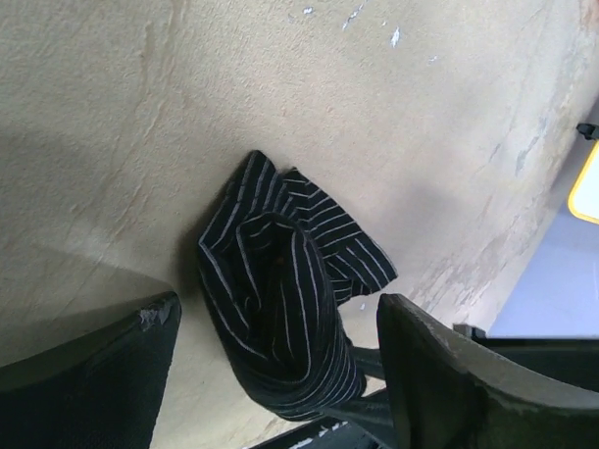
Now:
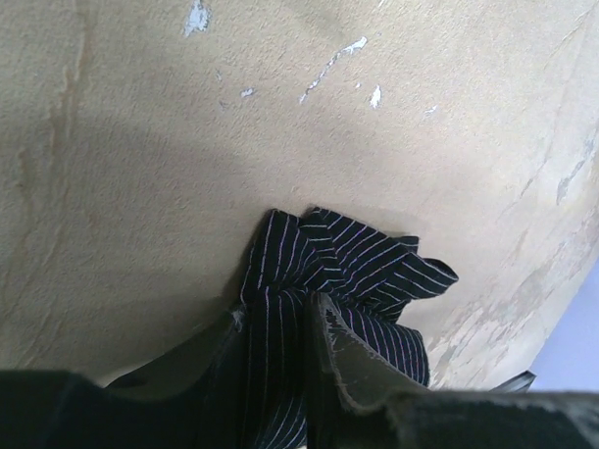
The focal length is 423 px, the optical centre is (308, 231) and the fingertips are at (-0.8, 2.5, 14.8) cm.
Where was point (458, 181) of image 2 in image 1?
[446, 133]
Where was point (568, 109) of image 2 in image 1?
[529, 83]
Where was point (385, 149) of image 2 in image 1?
[397, 88]
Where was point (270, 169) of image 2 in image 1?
[314, 85]
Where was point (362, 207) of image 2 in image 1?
[375, 139]
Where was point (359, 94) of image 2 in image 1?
[384, 31]
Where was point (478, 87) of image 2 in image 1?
[468, 46]
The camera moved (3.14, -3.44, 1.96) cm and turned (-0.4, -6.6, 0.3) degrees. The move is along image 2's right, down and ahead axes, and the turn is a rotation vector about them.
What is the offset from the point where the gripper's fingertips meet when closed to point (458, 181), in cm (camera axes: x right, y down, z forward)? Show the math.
Same point in image 1: (446, 133)
Lens distortion: small
With the camera's turn undone = (446, 133) rotated by (0.4, 6.6, -0.3) degrees = (502, 124)
Shift in y = 124 - 181 = -57 px
Pixels from centre = 124 - 231 = -107 px
Depth = (focal length * move down - pixels from centre * move ahead) / shift = (423 * (-3.44) - (-107) * 1.96) / (-57) = (-1455.12 - (-209.72)) / (-57) = -1245.4 / (-57) = 21.8 cm
Right of the camera = (x - centre x) * depth / focal length = (458 - 308) * 21.8 / 423 = 7.7 cm
Down from the camera = (y - centre y) * depth / focal length = (181 - 231) * 21.8 / 423 = -2.6 cm
From the fingertips = (right, down, depth) - fingertips = (7.7, -2.6, 21.8) - (-0.8, 2.5, 14.8) = (8.5, -5.1, 7.0) cm
Between the fingers? no
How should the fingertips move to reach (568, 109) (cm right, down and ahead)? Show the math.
Same point in image 1: (529, 83)
Lens distortion: small
With the camera's turn undone = (529, 83) rotated by (0.4, 6.6, -0.3) degrees = (595, 68)
Shift in y = 68 - 109 = -41 px
Pixels from centre = 68 - 231 = -163 px
Depth = (focal length * move down - pixels from centre * move ahead) / shift = (423 * (-3.44) - (-163) * 1.96) / (-41) = (-1455.12 - (-319.48)) / (-41) = -1135.64 / (-41) = 27.7 cm
Right of the camera ~ 17.2 cm
Down from the camera ~ -8.1 cm
From the fingertips = (right, down, depth) - fingertips = (17.2, -8.1, 27.7) - (-0.8, 2.5, 14.8) = (18.0, -10.6, 12.9) cm
Between the fingers? no
